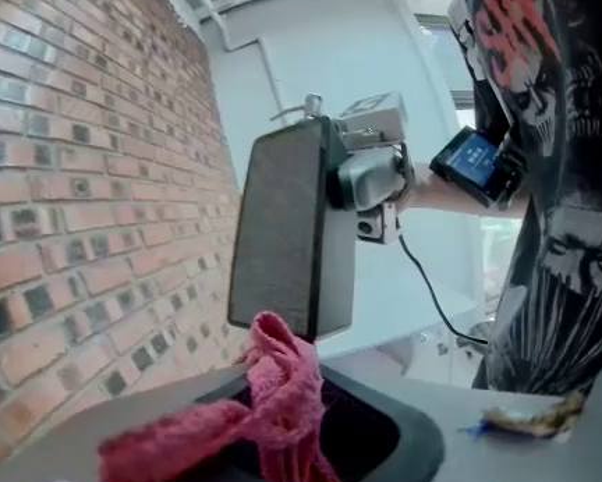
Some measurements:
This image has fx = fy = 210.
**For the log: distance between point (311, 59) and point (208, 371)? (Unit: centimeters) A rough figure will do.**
159 cm

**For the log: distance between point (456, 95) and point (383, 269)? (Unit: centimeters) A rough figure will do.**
142 cm

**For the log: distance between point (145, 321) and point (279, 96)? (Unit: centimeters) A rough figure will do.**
123 cm

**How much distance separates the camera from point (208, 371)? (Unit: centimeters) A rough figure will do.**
52 cm

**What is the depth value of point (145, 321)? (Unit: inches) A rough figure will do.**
15 in

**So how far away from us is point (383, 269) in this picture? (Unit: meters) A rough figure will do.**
1.15 m

